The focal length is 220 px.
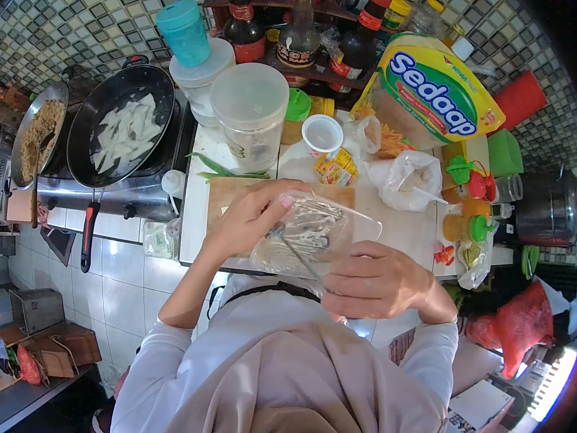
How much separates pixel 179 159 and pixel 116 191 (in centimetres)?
20.0

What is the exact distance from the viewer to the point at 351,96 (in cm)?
45.0

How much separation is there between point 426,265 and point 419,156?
0.27 metres

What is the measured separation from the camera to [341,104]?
1.541 ft

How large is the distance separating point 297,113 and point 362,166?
0.20m

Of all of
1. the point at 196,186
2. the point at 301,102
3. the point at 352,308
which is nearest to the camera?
the point at 352,308

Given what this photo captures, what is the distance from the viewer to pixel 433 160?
1.114 ft

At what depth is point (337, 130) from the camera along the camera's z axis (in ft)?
1.19

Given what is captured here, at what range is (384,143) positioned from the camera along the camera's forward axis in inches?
15.11

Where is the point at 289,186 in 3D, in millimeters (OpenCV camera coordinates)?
(1, -35, 258)

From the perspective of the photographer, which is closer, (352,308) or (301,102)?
(352,308)

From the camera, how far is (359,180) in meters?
0.45

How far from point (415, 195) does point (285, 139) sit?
0.27 meters

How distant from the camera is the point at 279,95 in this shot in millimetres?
220

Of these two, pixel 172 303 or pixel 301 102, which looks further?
pixel 301 102

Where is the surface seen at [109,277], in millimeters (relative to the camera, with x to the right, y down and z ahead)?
(-1271, 433, 1161)

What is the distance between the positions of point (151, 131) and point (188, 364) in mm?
503

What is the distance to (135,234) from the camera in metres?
0.57

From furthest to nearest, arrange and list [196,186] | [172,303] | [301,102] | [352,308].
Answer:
[196,186], [301,102], [172,303], [352,308]

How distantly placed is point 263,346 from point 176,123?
552 millimetres

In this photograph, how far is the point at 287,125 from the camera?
383 millimetres

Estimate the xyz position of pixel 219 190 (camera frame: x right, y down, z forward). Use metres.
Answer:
(-0.114, -0.043, 0.354)
